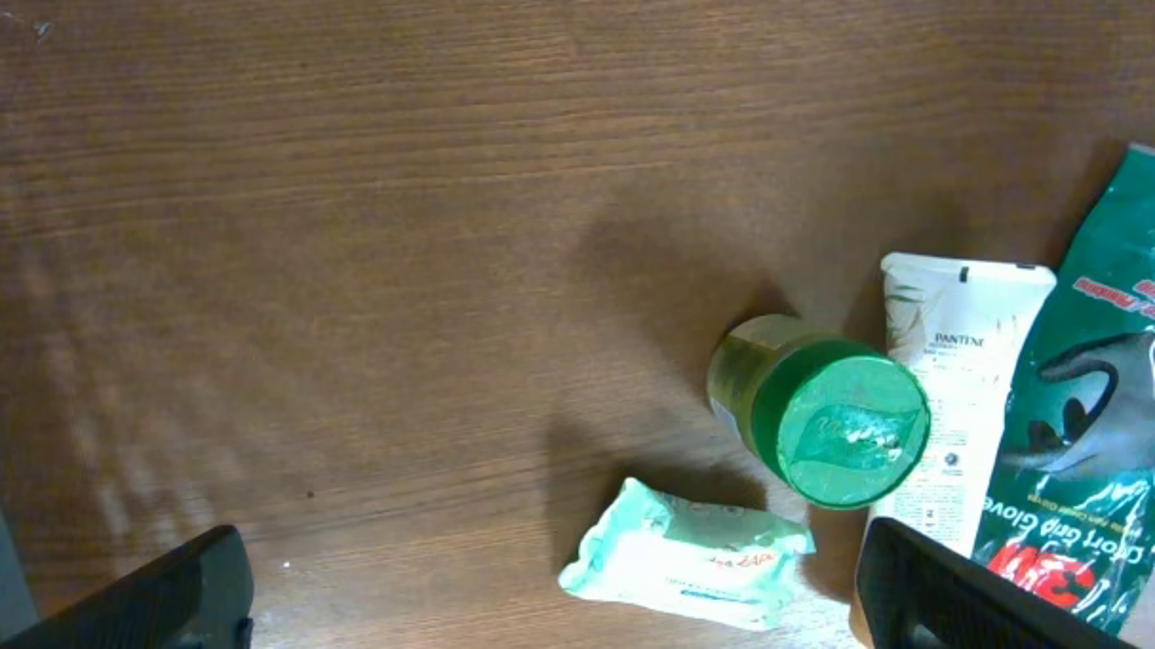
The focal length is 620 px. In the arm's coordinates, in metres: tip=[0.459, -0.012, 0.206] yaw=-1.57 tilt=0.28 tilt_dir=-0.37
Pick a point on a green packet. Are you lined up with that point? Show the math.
Green packet: at (691, 558)
Where the gripper would land: (513, 323)
Gap right in the image ≈ 0.085 m
Gap up in the image ≈ -0.111 m
Image right, in the arm's axes = (cos(yaw), sin(yaw)) = (cos(-1.57), sin(-1.57)) = (0.001, -1.000)
Image up, in the arm's axes = (-sin(yaw), cos(yaw)) = (1.000, 0.001)
Move = gap right × image right + gap up × image up = 0.085 × (0.001, -1.000) + (-0.111) × (1.000, 0.001) = (-0.111, -0.085) m
Goal = tip + move = (0.459, -0.012) + (-0.111, -0.085) = (0.348, -0.097) m
Distance to move = √((-0.111)² + (-0.085)²) = 0.140 m
Lined up (within 0.02 m)? 0.140 ≥ 0.02, so no
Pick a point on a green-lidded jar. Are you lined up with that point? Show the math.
Green-lidded jar: at (821, 404)
Where the gripper would land: (513, 323)
Gap right in the image ≈ 0.117 m
Gap up in the image ≈ -0.019 m
Image right, in the arm's axes = (cos(yaw), sin(yaw)) = (cos(-1.57), sin(-1.57)) = (0.001, -1.000)
Image up, in the arm's axes = (-sin(yaw), cos(yaw)) = (1.000, 0.001)
Move = gap right × image right + gap up × image up = 0.117 × (0.001, -1.000) + (-0.019) × (1.000, 0.001) = (-0.019, -0.117) m
Goal = tip + move = (0.459, -0.012) + (-0.019, -0.117) = (0.440, -0.129) m
Distance to move = √((-0.019)² + (-0.117)²) = 0.119 m
Lined up (within 0.02 m)? 0.119 ≥ 0.02, so no
